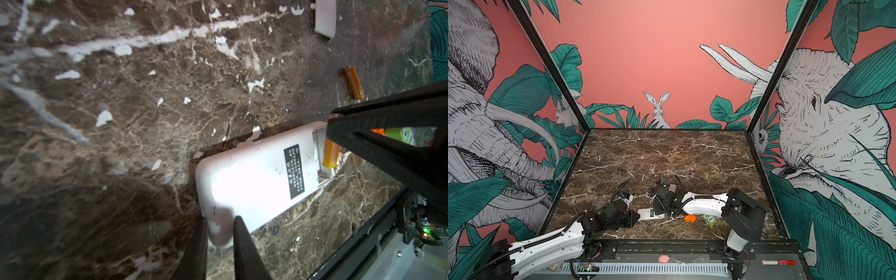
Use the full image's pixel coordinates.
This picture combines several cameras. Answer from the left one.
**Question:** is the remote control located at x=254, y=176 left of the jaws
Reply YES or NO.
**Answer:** NO

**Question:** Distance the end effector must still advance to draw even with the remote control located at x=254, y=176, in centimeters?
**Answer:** Approximately 1.9 centimeters.

